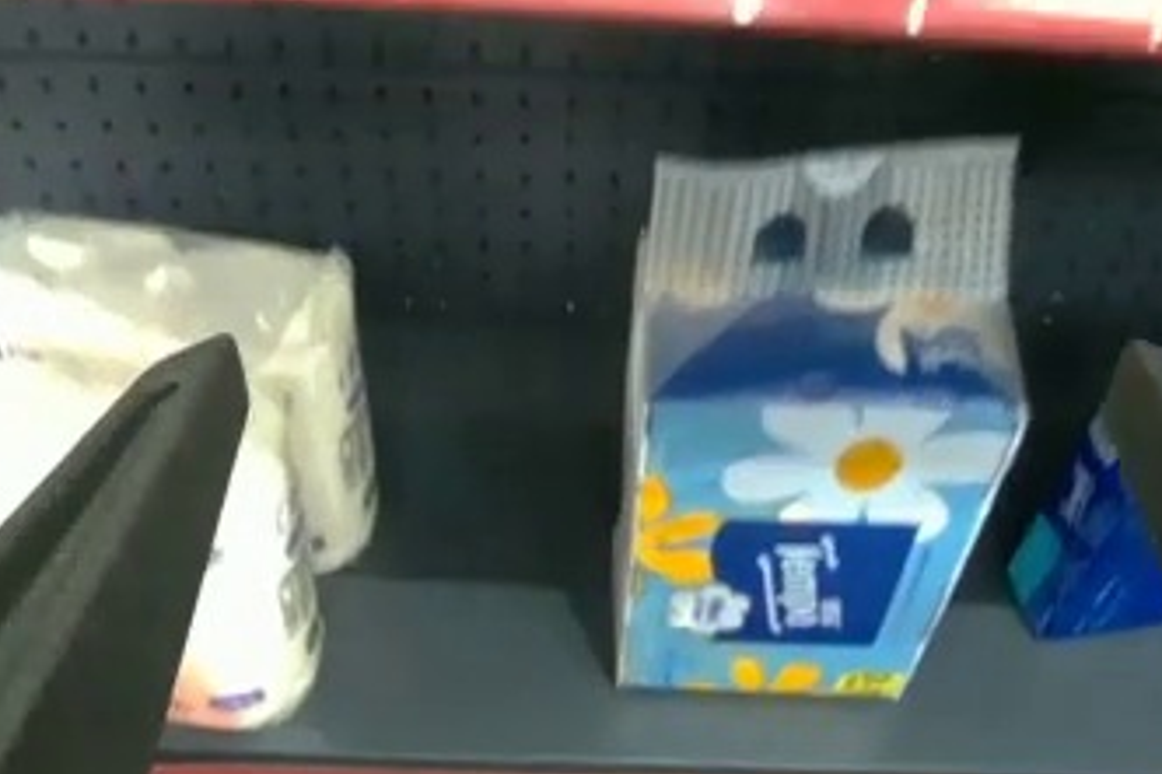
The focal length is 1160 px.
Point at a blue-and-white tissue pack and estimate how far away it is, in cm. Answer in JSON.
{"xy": [827, 453], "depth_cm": 41.7}
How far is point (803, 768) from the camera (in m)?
0.524
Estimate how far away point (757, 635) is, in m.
0.502
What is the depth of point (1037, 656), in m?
0.569
